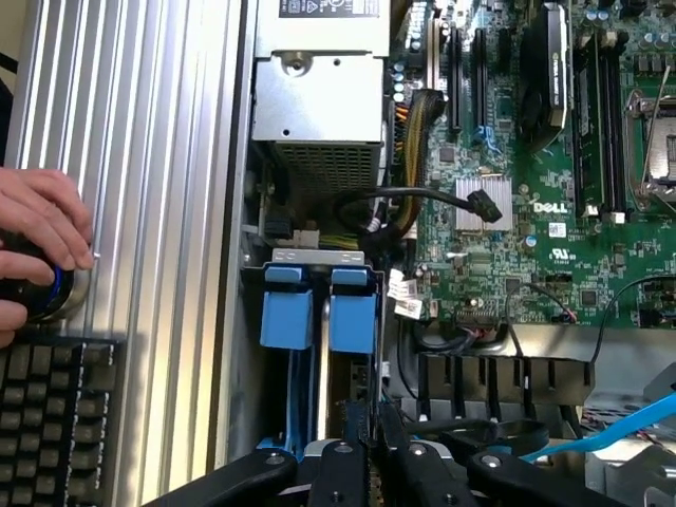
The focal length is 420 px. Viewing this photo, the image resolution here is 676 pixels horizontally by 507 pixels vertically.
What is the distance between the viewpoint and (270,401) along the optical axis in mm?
256

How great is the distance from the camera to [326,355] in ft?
0.659

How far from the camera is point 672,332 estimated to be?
1.081 ft

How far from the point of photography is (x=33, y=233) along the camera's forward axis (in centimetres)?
33.5

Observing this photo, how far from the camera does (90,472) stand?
321mm

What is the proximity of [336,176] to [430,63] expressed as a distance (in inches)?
6.52

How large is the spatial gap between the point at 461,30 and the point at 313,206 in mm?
206

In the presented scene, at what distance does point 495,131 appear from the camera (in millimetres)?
346

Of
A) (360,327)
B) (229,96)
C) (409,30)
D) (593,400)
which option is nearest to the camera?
(360,327)

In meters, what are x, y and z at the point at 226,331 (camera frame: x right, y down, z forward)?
(-0.050, 0.033, 0.186)

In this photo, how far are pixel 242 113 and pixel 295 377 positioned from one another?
0.445 feet

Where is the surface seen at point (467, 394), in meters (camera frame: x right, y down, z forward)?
(0.078, 0.082, 0.248)

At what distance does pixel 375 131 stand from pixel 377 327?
94mm

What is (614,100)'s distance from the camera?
336mm

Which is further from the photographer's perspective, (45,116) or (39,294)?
(45,116)

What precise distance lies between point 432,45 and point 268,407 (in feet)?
1.015

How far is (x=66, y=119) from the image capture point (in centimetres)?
39.7

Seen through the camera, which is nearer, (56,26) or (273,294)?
(273,294)

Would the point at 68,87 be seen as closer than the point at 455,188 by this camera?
No

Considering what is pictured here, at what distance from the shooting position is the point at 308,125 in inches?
7.89

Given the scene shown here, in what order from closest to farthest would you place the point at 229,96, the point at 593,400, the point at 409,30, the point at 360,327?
the point at 360,327 < the point at 593,400 < the point at 409,30 < the point at 229,96

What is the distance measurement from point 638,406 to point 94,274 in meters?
0.473

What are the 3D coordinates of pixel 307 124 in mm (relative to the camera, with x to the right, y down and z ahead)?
(-14, -65, 200)
